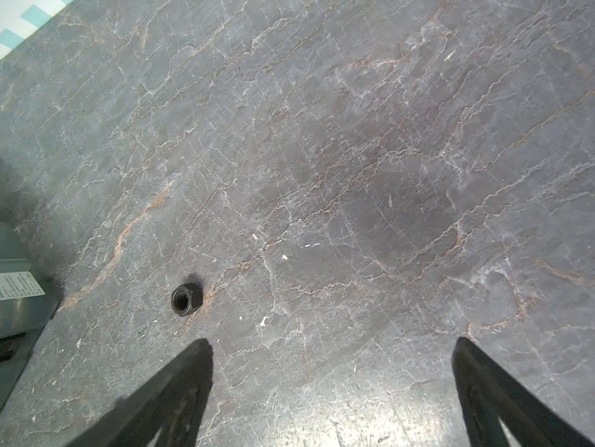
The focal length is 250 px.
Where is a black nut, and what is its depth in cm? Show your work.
Pixel: (186, 298)
Endpoints: (176, 288), (196, 309)
Size in pixels = √((196 − 176)² + (309 − 288)²) = 29 px
Physical size ≈ 2.4 cm
Depth = focal length × physical size ÷ size in pixels = 250 × 2.4 ÷ 29 = 20.7 cm
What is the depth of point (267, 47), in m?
0.214
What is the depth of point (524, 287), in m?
0.143
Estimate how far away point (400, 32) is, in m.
0.182
